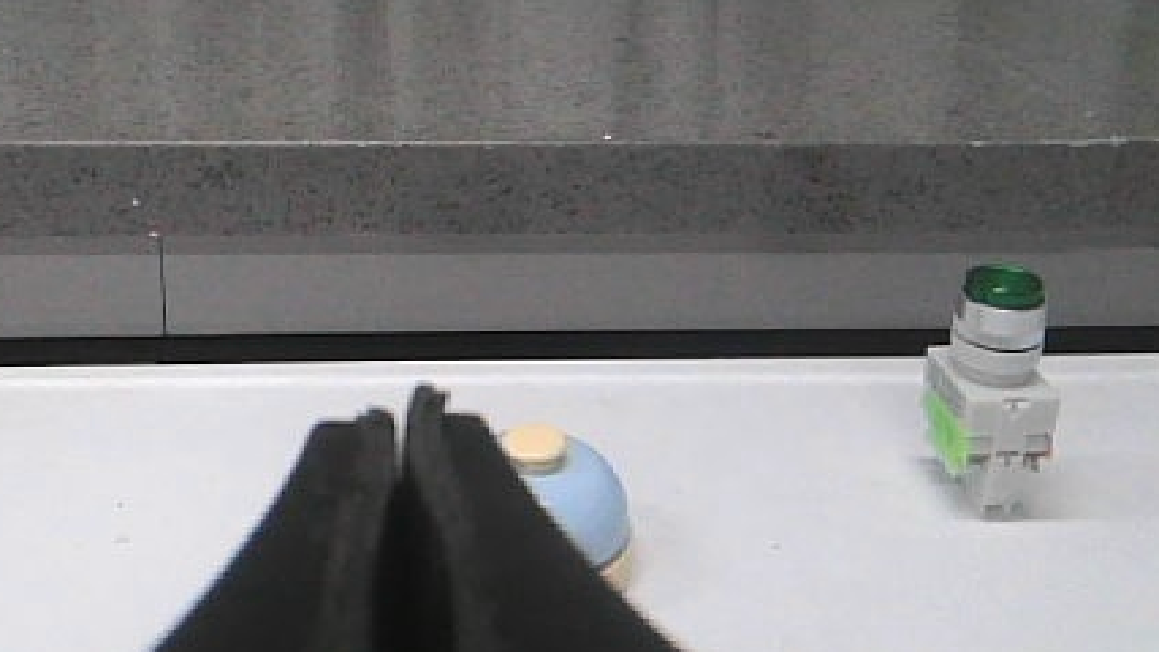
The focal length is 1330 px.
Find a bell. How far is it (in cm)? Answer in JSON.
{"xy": [582, 490], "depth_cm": 40.7}
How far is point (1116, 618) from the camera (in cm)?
40.4
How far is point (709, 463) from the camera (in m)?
0.48
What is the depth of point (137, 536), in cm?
43.8
